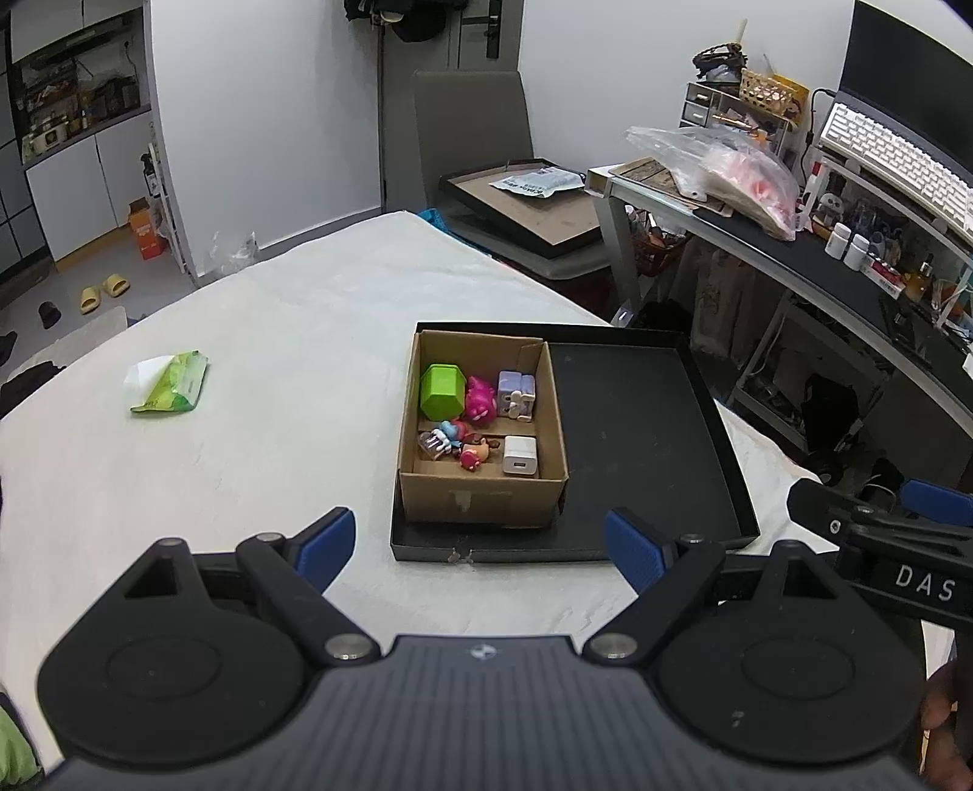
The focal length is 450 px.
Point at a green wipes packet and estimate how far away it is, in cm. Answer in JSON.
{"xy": [167, 383], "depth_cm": 51.6}
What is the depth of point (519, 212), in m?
0.97
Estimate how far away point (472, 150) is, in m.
1.04
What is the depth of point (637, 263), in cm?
86.3
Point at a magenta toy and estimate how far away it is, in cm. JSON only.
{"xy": [481, 397], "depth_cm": 51.8}
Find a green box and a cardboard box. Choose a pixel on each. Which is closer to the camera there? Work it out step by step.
Green box: pixel (444, 383), depth ≈ 51.0 cm
Cardboard box: pixel (441, 490), depth ≈ 39.2 cm
Depths: 39.2 < 51.0
Closer: cardboard box
